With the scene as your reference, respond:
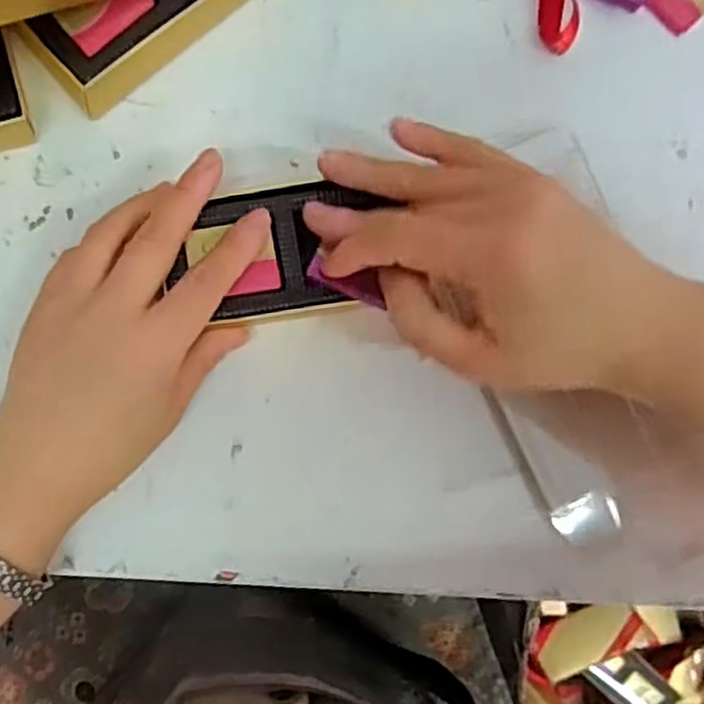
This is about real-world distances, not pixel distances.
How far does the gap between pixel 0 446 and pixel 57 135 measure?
0.153 metres

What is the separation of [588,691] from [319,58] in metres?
0.876

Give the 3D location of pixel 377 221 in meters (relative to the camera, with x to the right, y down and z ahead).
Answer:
(0.006, -0.050, 0.302)

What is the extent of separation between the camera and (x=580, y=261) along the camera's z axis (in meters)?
0.311

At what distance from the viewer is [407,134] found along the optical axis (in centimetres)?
32.1

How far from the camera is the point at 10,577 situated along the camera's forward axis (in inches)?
10.86

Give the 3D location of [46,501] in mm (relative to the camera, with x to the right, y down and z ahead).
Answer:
(-124, 61, 281)

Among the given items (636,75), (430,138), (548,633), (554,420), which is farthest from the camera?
(548,633)

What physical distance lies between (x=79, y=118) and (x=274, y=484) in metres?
0.196

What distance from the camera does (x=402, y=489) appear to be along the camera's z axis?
35.9cm

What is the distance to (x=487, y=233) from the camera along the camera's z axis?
0.283 metres

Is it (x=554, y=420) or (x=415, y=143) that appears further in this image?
(x=554, y=420)

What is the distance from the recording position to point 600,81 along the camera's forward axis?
40.0 cm

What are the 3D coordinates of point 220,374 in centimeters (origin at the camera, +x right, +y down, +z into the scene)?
(-6.2, 1.0, 33.9)

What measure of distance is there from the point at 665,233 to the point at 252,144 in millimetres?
205

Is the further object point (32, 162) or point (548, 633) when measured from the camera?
point (548, 633)

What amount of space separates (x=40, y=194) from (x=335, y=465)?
18.8cm

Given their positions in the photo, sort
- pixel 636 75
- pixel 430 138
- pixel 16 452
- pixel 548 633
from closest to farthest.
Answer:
pixel 16 452
pixel 430 138
pixel 636 75
pixel 548 633

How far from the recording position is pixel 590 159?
0.393 metres

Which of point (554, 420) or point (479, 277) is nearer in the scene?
point (479, 277)

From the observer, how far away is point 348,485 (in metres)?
0.354

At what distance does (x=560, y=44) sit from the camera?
1.297ft
